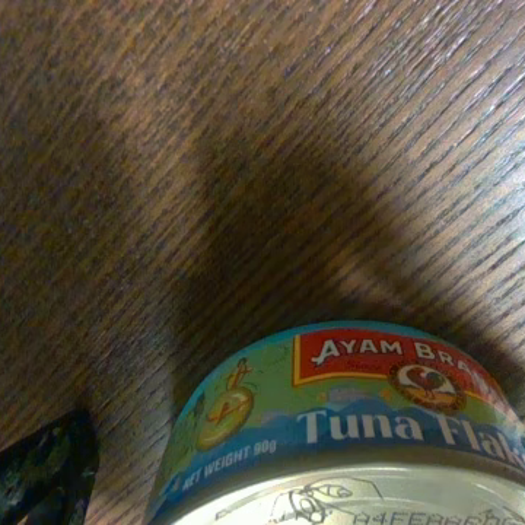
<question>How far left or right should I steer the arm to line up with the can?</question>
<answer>right: 3 mm</answer>
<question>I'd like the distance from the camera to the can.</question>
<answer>64 mm</answer>
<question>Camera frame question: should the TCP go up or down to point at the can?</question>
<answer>up</answer>
